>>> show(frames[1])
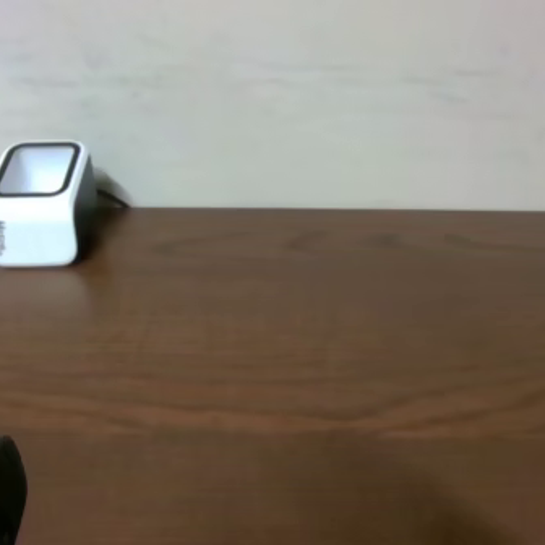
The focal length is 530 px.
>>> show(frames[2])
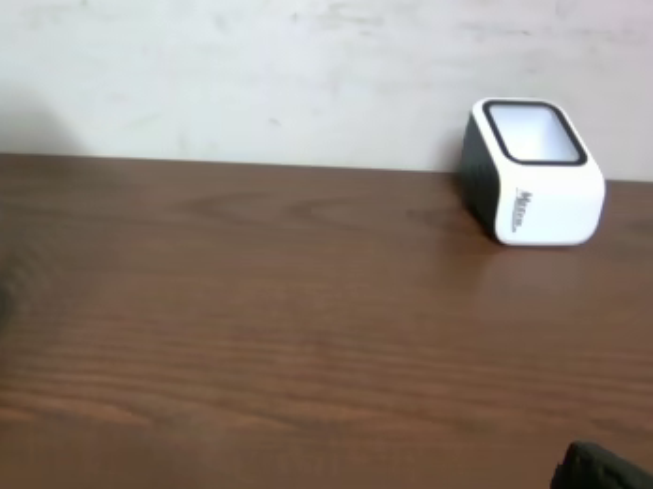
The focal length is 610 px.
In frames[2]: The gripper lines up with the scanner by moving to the right.
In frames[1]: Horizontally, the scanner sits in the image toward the left.
